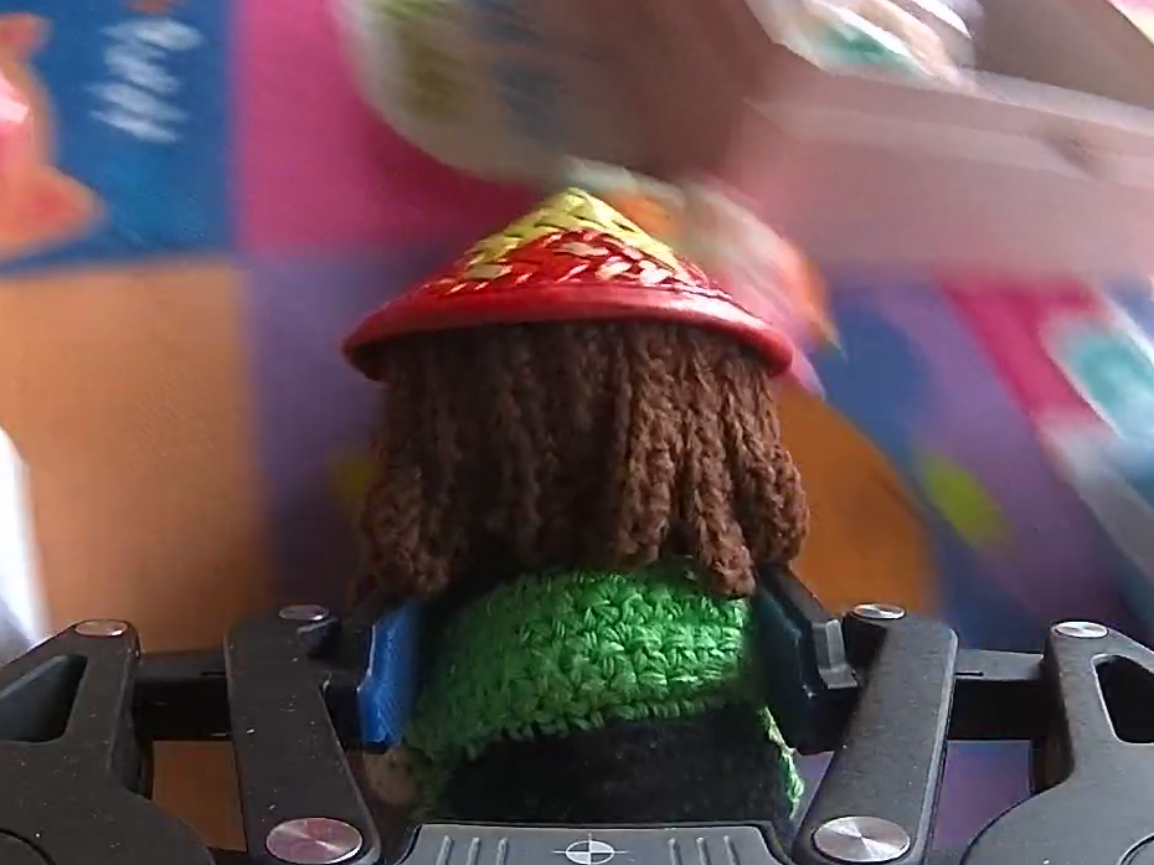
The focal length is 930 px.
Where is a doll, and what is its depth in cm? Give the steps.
Pixel: (586, 488)
Edges: (361, 518), (802, 499)
Span in pixels = √((802 - 361)² + (518 - 499)²) = 441 px
Real span ≈ 5.9 cm
Depth = focal length × real span / span in pixels = 930 × 5.9 / 441 = 12.4 cm
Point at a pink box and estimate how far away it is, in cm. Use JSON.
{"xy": [1082, 152], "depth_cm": 24.0}
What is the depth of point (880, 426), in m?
0.222
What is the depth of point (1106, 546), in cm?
21.2
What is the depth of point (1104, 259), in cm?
28.1
